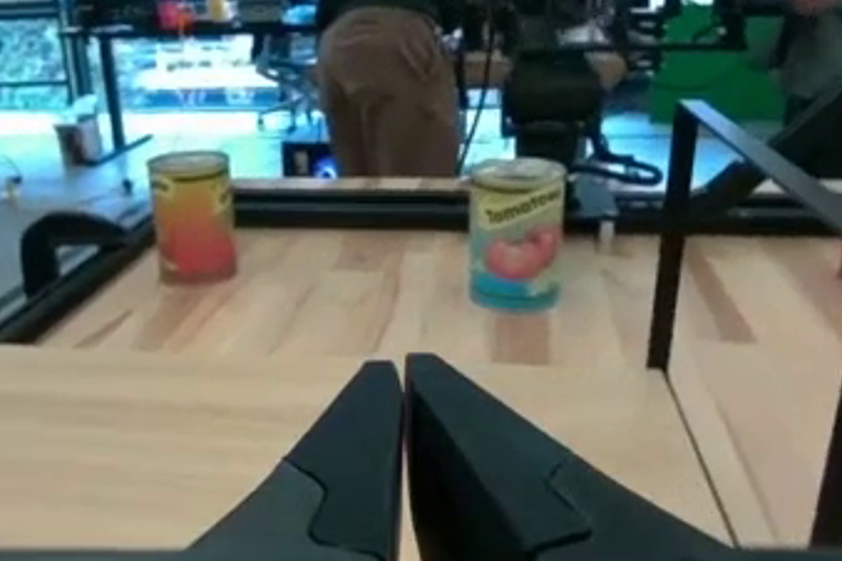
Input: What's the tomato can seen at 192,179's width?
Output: Approximately 6 centimeters.
